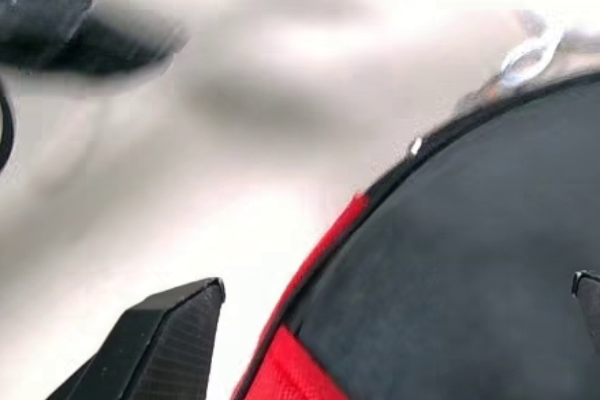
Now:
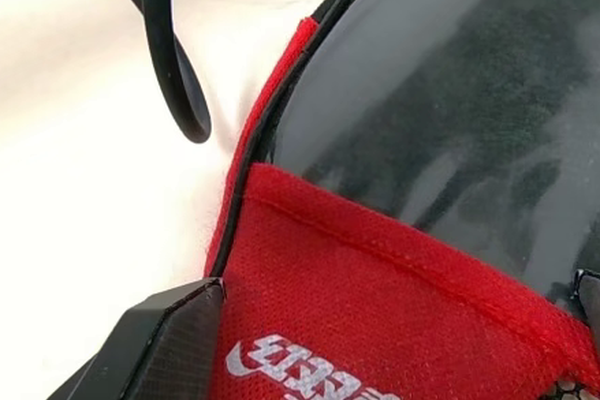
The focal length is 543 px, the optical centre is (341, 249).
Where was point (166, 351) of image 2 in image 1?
on the gripper
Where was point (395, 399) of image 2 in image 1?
out of view
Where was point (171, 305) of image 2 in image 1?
on the gripper
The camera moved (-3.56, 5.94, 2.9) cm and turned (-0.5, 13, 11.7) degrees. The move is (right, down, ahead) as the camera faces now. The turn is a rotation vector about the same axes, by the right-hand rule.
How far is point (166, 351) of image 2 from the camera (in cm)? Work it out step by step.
Match in image 1: it moves with the camera, so can't triangulate
Estimated depth ~ 7.5 cm
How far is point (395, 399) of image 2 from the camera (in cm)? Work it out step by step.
Match in image 1: out of view, so can't triangulate
Estimated depth ~ 9.1 cm
